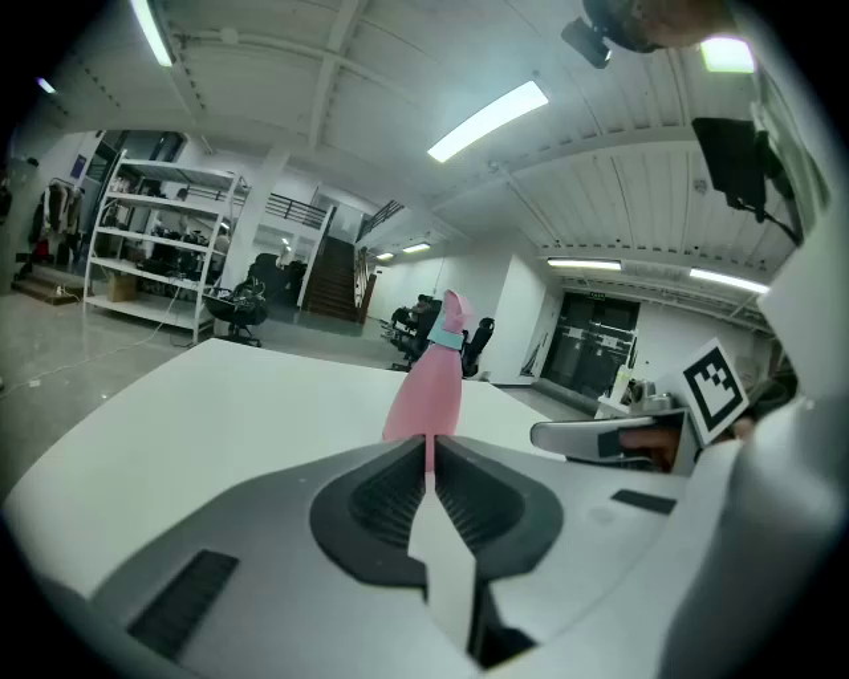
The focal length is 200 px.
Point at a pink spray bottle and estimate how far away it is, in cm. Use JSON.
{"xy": [426, 406], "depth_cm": 18.7}
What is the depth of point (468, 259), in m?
3.693
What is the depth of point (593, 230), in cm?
216.6
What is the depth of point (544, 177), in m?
1.699
